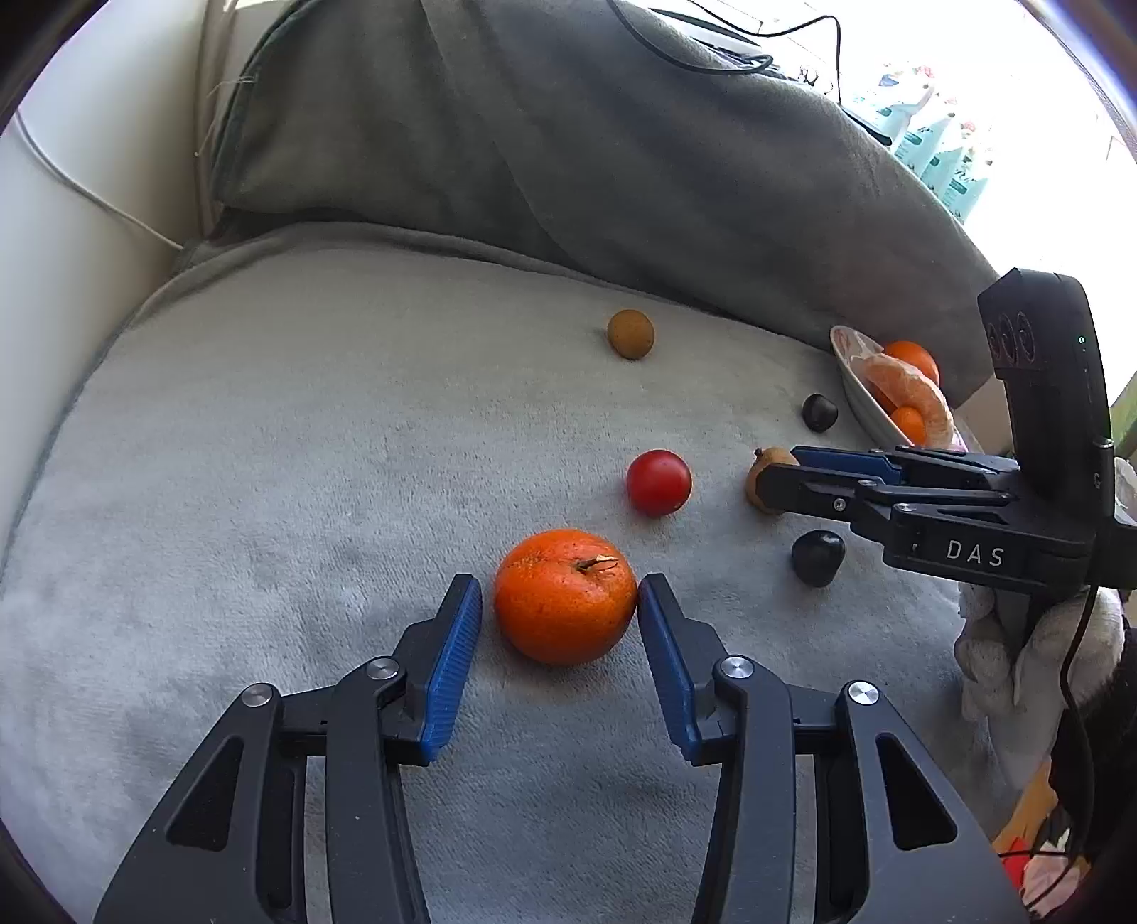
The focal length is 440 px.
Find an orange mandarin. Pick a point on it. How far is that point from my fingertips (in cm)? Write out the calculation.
Where the fingertips would meet: at (559, 586), depth ≈ 13.1 cm
Orange mandarin: at (565, 596), depth ≈ 10.6 cm
Ahead = object depth - fingertip depth = 10.6 - 13.1 = -2.5 cm
Right of the fingertips ≈ 0.1 cm
Down from the fingertips ≈ -0.4 cm
Distance = sqrt(ahead^2 + right^2 + down^2) = sqrt((-2.5)^2 + 0.1^2 + (-0.4)^2) = 2.5 cm
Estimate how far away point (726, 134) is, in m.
0.182
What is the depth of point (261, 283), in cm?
18.8
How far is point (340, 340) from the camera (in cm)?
17.8
